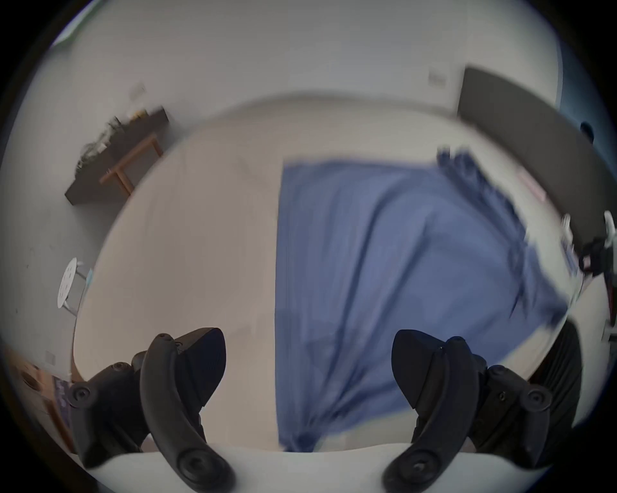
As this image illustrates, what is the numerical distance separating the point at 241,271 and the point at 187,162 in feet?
1.837

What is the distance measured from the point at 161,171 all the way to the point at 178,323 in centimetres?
66.8

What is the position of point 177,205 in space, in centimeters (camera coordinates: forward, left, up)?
(37.9, 33.2, 10.6)

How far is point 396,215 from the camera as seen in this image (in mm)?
299

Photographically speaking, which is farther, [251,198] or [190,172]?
[190,172]

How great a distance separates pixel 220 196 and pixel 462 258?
49.9 centimetres

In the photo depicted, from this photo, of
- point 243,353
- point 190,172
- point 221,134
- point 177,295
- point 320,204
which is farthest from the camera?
point 221,134

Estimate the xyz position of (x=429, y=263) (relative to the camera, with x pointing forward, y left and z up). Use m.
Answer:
(0.244, -0.188, -0.024)

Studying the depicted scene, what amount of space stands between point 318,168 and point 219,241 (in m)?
0.269

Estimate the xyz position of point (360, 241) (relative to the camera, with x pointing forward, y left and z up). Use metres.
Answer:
(0.275, -0.079, 0.009)

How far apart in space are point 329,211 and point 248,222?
14.7cm

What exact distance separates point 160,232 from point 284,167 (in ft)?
1.102

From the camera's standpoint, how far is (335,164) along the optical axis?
0.410 m

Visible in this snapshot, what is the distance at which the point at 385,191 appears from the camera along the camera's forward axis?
0.338m

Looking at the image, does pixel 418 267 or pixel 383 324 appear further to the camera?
pixel 418 267

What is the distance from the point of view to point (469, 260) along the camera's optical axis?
23.8cm

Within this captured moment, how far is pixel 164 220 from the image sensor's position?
1.160ft

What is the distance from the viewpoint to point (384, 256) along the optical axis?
0.257 m

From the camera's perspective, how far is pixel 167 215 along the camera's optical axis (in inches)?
14.25

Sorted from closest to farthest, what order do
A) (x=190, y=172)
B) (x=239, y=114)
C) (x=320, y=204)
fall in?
(x=320, y=204), (x=190, y=172), (x=239, y=114)

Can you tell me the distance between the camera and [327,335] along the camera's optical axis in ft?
0.667

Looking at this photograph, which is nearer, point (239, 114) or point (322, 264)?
point (322, 264)

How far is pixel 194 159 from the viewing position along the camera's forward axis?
0.535 meters
